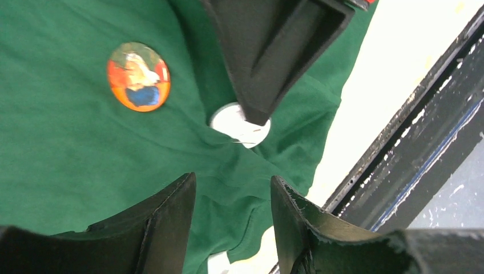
L/R offset to the dark green garment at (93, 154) from the tips? Answer: 100 millimetres to the left
How far past the fingertips, in the pointing direction, is the dark green garment? Answer: roughly 25 millimetres
